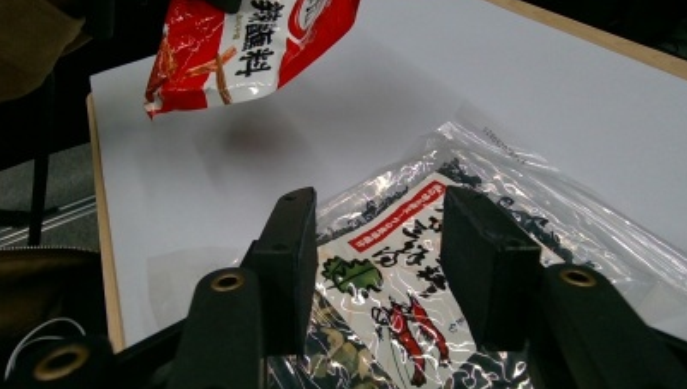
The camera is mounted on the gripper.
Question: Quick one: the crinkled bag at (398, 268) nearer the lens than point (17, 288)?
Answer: yes

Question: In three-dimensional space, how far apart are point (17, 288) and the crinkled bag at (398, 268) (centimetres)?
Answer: That's roughly 27.4 centimetres.

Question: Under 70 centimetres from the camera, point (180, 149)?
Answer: yes

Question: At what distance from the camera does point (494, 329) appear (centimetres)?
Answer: Estimated at 7.5 centimetres.

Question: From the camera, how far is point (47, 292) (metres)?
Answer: Approximately 0.294 metres.

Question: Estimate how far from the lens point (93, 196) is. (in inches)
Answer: It's roughly 50.2 inches from the lens.

